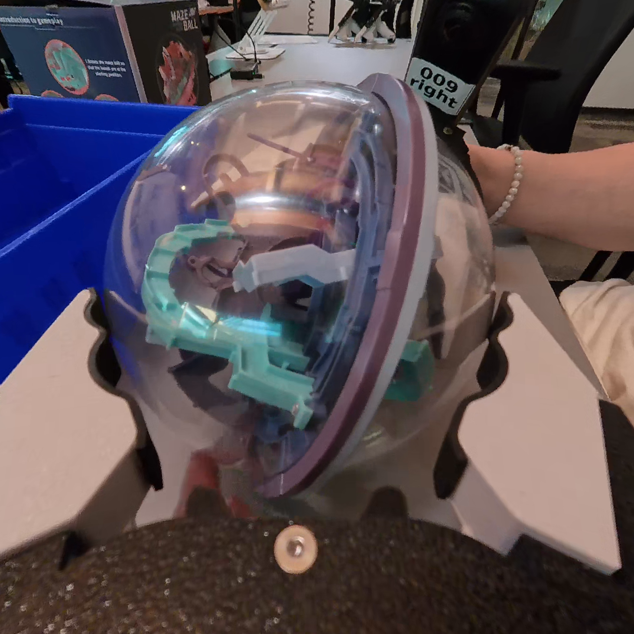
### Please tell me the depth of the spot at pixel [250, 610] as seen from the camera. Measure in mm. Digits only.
45

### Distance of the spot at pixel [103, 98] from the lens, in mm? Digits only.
406

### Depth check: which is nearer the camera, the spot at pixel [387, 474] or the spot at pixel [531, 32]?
spot at pixel [387, 474]

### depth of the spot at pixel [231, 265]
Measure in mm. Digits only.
101

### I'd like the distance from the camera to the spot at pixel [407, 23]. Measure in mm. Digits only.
2797

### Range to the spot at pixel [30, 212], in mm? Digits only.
340

